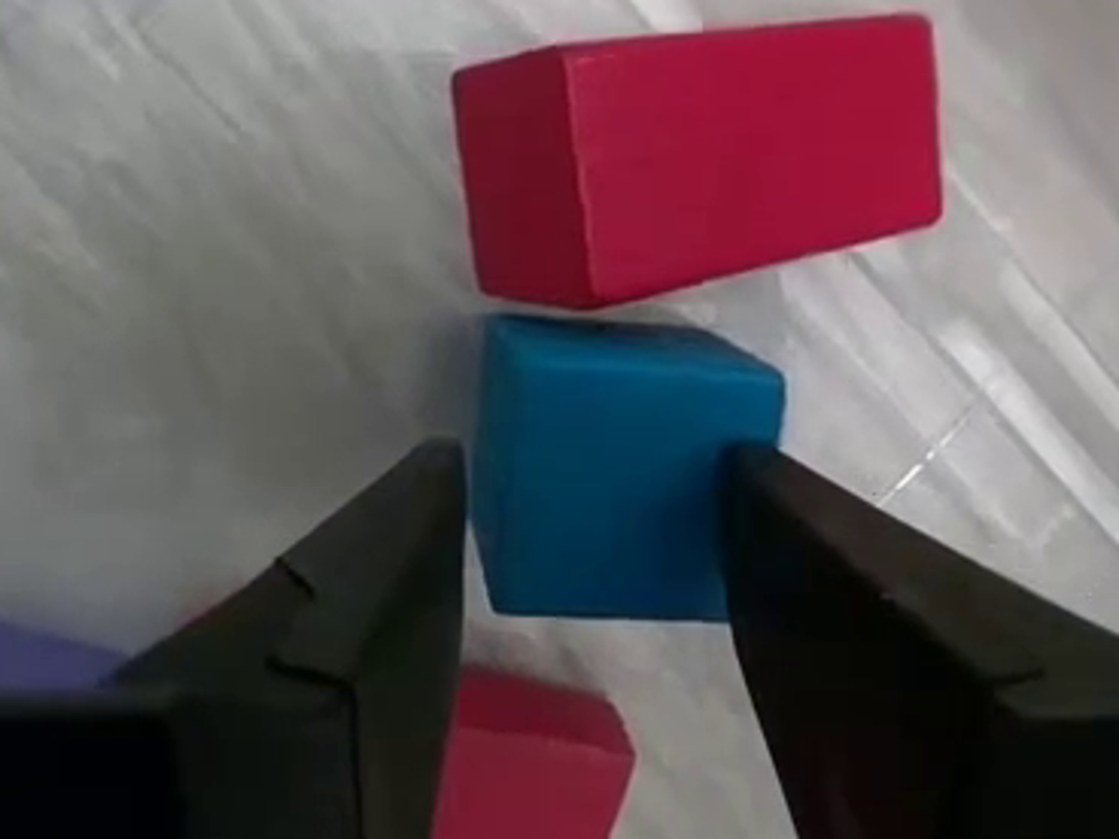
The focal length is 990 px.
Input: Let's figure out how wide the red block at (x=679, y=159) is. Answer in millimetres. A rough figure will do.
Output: 24
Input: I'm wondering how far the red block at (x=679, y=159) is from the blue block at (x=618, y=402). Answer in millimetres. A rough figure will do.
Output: 25
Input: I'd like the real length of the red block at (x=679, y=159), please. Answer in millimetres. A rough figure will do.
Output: 53
